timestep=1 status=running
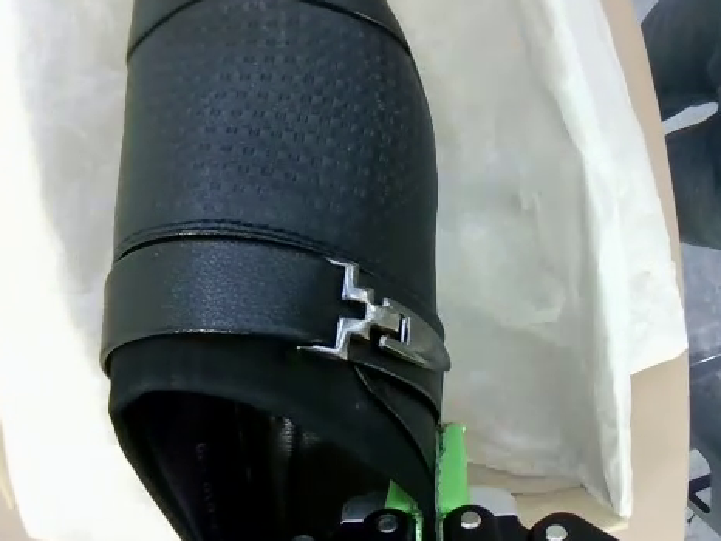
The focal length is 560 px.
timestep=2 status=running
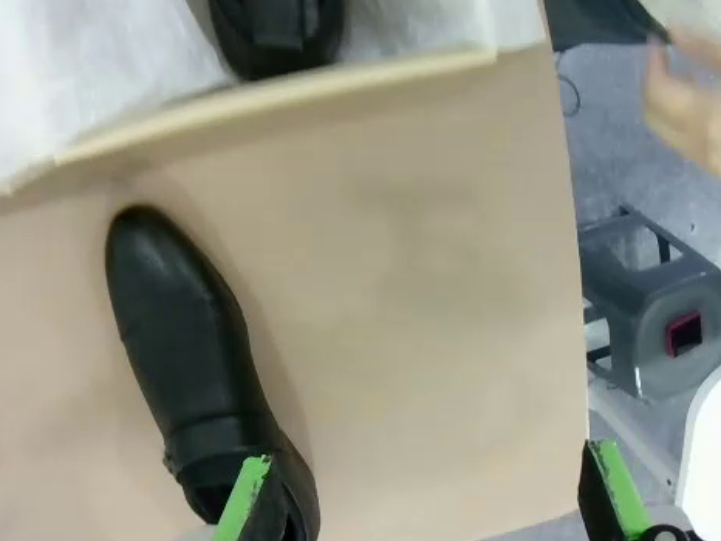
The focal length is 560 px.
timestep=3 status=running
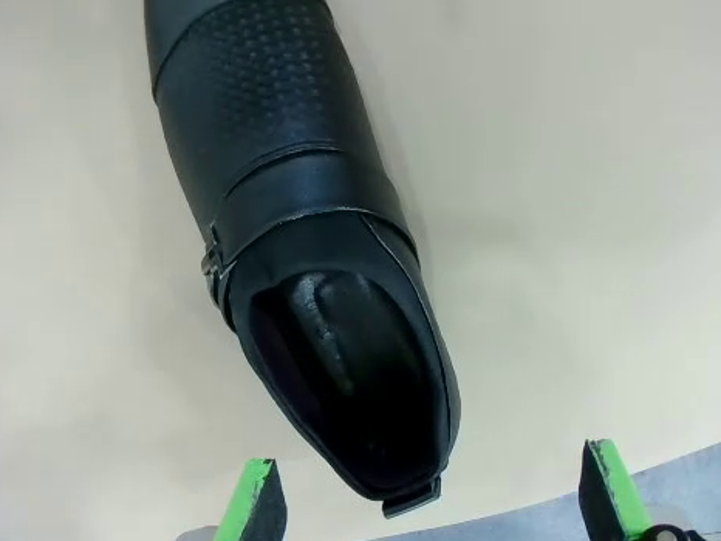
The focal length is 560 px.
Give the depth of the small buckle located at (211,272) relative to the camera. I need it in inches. 7.7
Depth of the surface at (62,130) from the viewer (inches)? 10.0
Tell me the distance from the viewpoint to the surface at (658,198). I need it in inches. 10.5
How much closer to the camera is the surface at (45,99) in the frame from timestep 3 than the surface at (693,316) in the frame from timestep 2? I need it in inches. 27.9
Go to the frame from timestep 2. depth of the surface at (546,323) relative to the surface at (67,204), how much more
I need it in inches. 2.2
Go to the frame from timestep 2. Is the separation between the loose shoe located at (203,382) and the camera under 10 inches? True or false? false
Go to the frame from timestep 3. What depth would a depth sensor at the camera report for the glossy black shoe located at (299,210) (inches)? 6.8
